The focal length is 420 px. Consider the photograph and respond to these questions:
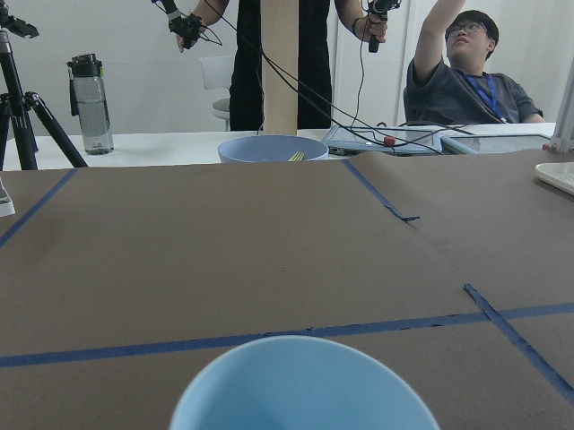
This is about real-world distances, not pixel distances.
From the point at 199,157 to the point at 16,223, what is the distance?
0.612 meters

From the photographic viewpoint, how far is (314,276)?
34.9cm

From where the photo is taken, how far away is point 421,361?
10.25 inches

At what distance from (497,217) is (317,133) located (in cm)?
86.2

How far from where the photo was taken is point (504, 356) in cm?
26.6

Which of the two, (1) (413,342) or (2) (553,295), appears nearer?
(1) (413,342)

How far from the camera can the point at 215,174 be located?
23.28 inches

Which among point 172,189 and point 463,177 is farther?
point 463,177

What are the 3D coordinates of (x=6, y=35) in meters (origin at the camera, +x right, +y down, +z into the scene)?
(-0.456, -0.296, 0.672)

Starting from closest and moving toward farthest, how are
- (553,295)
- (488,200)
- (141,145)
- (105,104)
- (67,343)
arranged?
(67,343), (553,295), (488,200), (105,104), (141,145)

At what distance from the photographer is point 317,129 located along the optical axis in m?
1.330

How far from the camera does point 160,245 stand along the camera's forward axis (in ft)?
1.302

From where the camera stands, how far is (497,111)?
1.585 metres

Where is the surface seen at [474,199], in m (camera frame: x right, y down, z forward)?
(0.230, -0.022, 0.512)

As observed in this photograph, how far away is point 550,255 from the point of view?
0.385 m

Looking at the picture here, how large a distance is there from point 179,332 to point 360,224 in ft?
0.759

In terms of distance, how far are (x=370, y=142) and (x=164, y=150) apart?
1.736ft

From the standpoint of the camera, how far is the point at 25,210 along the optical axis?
0.468 meters

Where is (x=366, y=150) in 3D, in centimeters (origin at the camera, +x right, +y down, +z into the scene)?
(19.4, -16.6, 102.7)

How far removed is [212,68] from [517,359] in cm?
188.5

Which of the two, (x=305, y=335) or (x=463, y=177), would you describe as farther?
(x=463, y=177)

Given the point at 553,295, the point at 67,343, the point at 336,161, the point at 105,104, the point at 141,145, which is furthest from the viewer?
the point at 141,145

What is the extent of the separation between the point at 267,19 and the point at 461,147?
1.967 ft
